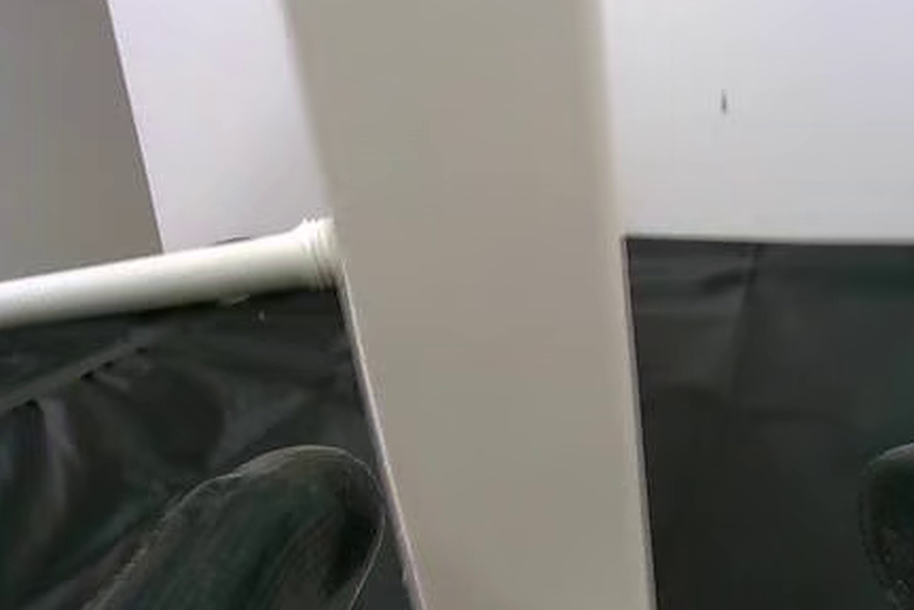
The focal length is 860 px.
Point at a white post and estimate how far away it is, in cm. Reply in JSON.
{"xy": [443, 20], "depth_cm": 9.9}
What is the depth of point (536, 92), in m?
0.105
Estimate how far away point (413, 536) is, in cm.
12.5
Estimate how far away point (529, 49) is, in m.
0.103
